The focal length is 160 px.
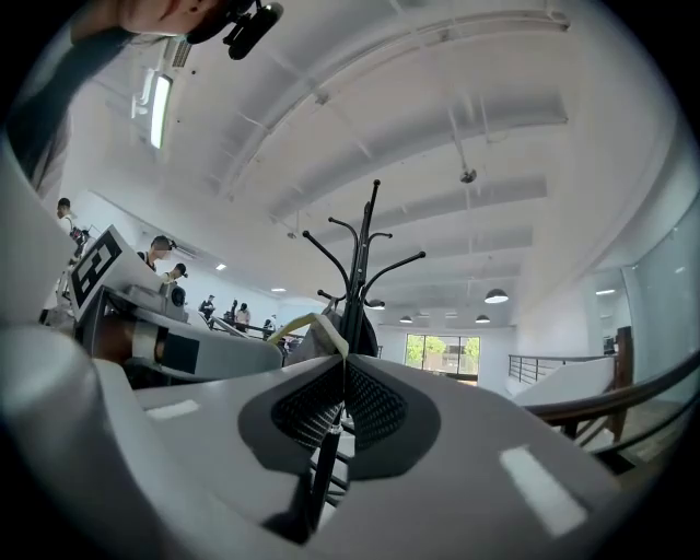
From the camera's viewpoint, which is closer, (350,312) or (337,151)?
(350,312)

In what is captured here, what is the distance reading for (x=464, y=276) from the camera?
4212 mm

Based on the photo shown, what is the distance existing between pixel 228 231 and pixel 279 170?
1846 mm

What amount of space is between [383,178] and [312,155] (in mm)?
1166

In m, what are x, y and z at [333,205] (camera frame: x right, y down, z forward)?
(-0.325, -1.432, 3.180)

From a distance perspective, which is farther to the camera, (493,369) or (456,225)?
(493,369)

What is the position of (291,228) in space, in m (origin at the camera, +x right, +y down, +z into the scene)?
(-1.430, -1.195, 3.908)

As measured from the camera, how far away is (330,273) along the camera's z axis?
5286 millimetres

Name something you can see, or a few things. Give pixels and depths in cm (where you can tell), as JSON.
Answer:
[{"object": "thin yellowish strap", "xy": [296, 323]}, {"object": "rack", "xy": [360, 275], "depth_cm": 49.9}]

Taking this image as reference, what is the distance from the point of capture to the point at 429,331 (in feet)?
20.276

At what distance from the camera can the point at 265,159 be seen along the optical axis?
7.008 feet

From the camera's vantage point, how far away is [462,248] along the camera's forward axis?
344.9 centimetres

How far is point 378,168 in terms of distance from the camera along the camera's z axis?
2180mm

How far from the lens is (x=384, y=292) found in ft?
19.655

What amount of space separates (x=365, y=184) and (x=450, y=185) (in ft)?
4.616

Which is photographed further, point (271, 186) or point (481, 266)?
point (481, 266)

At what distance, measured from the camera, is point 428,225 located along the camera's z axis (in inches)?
125.77

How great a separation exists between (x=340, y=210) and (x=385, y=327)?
5.354m
